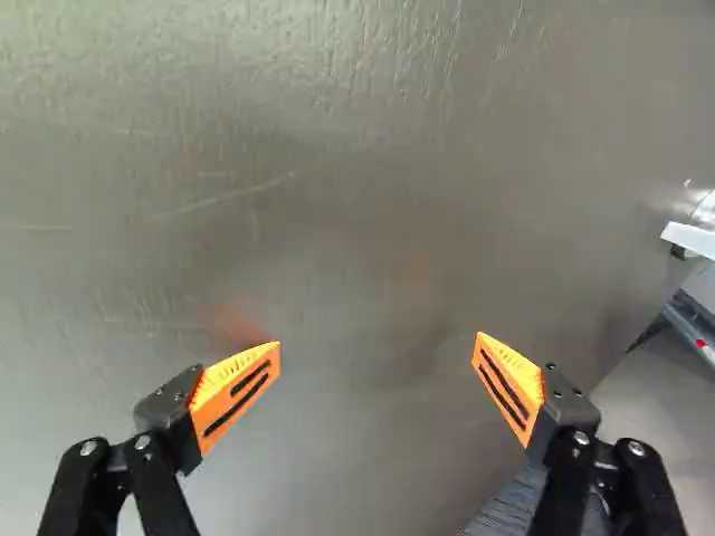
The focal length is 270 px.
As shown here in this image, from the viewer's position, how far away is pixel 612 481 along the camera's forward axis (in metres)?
0.099

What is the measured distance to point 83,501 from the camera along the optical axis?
76mm

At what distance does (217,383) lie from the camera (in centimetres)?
12.5

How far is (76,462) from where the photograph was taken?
89 millimetres

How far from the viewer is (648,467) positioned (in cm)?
8.9

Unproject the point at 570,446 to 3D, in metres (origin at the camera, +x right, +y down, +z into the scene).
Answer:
(0.077, 0.063, 0.099)

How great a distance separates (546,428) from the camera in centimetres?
11.1

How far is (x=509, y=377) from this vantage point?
136 mm

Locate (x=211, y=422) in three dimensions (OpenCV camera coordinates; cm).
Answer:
(-7.1, 6.5, 12.0)

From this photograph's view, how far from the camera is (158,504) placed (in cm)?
7.5

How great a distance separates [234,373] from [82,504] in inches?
2.61

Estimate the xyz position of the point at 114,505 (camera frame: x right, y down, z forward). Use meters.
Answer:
(-0.087, 0.078, 0.087)

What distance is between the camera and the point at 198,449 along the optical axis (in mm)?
111
